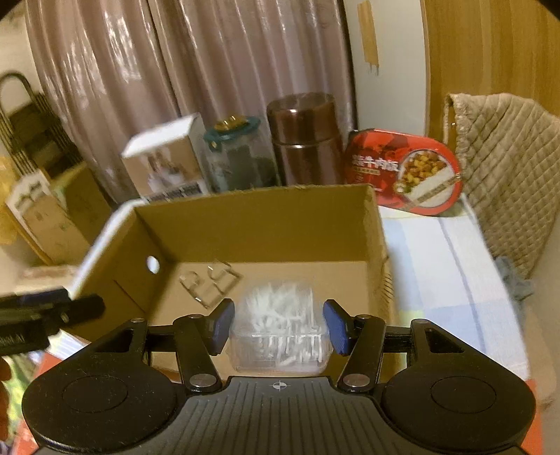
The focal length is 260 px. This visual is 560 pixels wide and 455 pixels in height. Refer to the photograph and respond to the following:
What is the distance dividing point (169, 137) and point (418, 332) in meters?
0.435

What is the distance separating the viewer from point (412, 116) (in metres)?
0.490

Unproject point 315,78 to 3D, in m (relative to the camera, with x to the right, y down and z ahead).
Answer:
(0.178, -0.791, 1.086)

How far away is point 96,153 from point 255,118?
1570 millimetres

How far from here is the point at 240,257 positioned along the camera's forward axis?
15.35 inches

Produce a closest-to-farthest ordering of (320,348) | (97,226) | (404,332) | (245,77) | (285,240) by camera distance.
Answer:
(404,332) < (320,348) < (285,240) < (97,226) < (245,77)

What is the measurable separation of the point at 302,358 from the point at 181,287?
32.3 cm

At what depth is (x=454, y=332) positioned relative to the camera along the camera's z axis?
0.830ft

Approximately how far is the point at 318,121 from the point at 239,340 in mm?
324

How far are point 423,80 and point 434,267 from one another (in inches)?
14.20

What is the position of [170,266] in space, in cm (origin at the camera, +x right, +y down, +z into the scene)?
(-18.7, 4.2, 42.5)

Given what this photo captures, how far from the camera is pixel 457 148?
0.382m

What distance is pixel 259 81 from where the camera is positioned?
1083mm

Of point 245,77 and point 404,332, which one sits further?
point 245,77

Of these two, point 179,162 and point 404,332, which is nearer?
point 404,332

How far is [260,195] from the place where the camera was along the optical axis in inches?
11.99

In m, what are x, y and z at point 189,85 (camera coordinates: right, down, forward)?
(-0.442, -0.770, 1.065)

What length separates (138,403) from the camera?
44 millimetres

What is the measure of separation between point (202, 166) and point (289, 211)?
0.206 meters

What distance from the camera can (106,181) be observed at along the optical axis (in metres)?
1.526

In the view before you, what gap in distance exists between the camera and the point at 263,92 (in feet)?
3.685

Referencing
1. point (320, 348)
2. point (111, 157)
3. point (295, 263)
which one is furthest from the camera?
point (111, 157)

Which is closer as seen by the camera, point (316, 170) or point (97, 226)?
point (316, 170)
